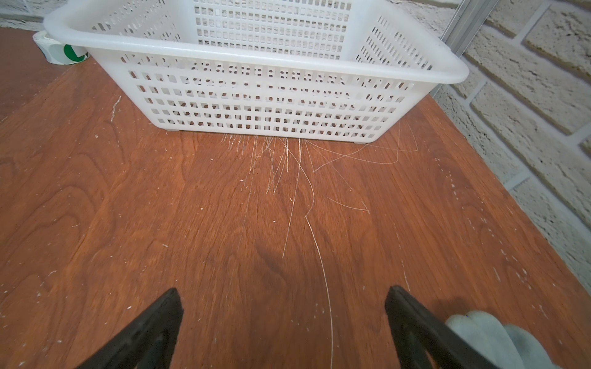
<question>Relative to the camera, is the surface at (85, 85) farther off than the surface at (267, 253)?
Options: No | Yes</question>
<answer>Yes</answer>
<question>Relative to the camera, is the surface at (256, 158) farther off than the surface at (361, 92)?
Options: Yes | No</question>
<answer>Yes</answer>
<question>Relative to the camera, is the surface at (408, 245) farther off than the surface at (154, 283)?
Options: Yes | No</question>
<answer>Yes</answer>
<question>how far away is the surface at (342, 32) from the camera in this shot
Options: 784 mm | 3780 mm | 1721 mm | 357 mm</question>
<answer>357 mm</answer>
